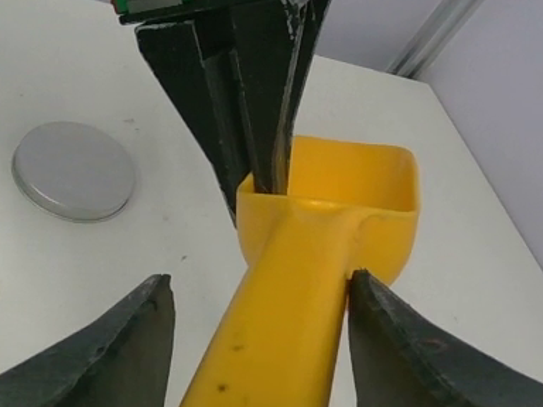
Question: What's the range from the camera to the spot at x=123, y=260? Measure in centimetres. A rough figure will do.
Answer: 41

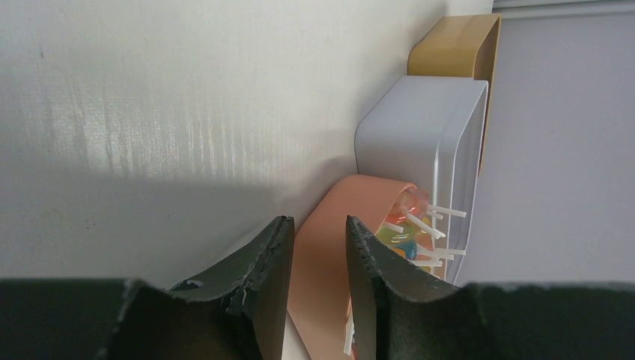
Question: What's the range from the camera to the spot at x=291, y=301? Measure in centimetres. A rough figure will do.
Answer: 17

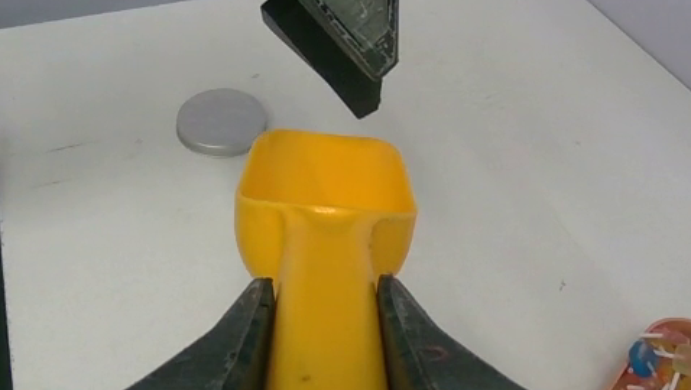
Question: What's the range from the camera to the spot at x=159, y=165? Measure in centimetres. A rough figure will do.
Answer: 55

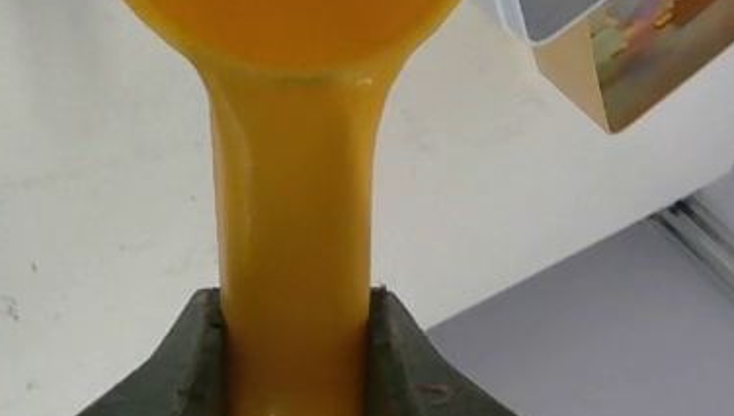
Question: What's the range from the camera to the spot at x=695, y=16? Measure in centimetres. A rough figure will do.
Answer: 44

